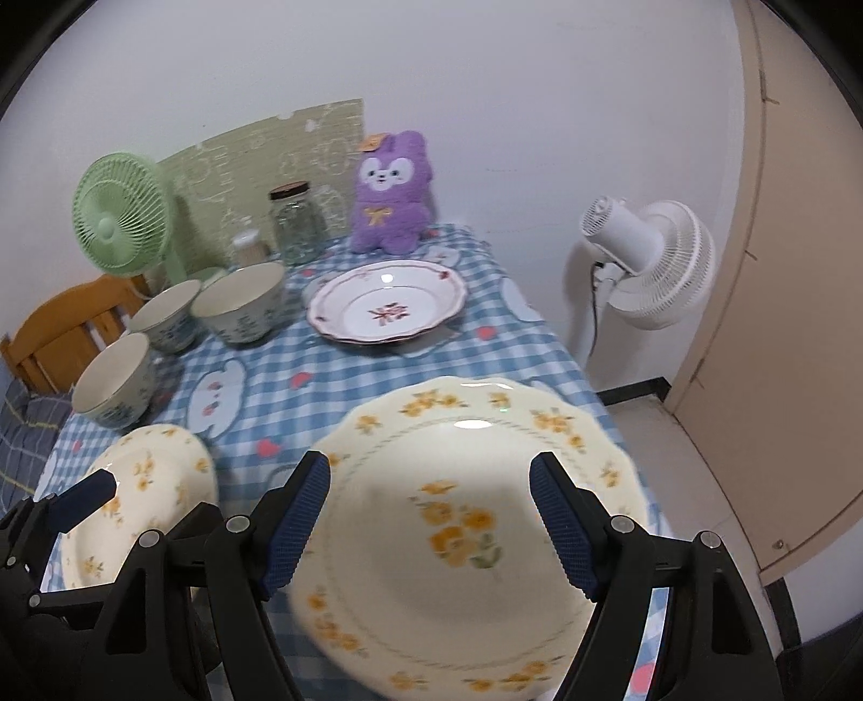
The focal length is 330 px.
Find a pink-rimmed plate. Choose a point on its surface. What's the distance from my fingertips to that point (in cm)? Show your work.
Where the fingertips would meet: pixel (431, 462), depth: about 12.9 cm
Pink-rimmed plate: pixel (391, 300), depth: about 39.5 cm
Forward = object depth - fingertip depth = 39.5 - 12.9 = 26.6 cm
Right of the fingertips: about -4.6 cm
Down from the fingertips: about -12.1 cm
Distance = sqrt(forward^2 + right^2 + down^2) = sqrt(26.6^2 + (-4.6)^2 + (-12.1)^2) = 29.6 cm
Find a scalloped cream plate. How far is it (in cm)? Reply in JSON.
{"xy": [430, 583], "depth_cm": 16.2}
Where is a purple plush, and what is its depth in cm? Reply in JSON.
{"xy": [391, 217], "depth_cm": 48.2}
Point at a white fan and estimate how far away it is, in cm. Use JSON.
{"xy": [654, 271], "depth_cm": 50.0}
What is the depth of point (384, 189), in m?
0.465
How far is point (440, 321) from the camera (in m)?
0.307
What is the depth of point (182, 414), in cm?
28.1
